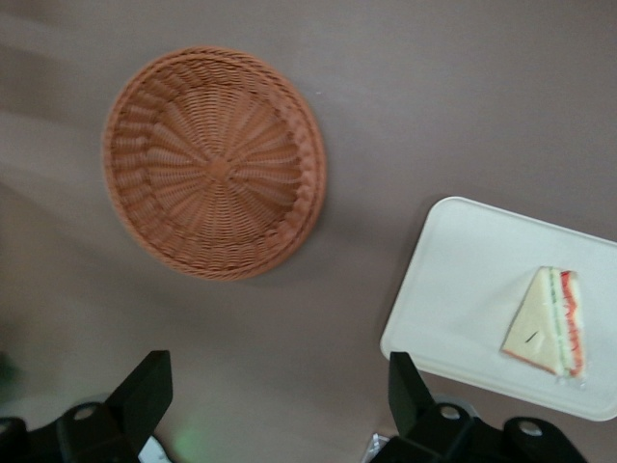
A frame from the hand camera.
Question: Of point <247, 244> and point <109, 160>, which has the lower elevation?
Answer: point <247, 244>

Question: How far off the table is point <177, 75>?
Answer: 38 millimeters

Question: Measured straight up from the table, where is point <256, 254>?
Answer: 37 millimeters

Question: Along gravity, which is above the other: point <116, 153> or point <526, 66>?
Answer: point <116, 153>

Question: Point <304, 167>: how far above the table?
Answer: 30 millimeters

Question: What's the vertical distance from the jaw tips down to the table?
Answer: 378 millimeters

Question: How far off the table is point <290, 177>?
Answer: 15 millimeters

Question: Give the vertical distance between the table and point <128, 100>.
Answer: 54 millimeters

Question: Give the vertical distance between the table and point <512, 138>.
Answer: 0 millimeters

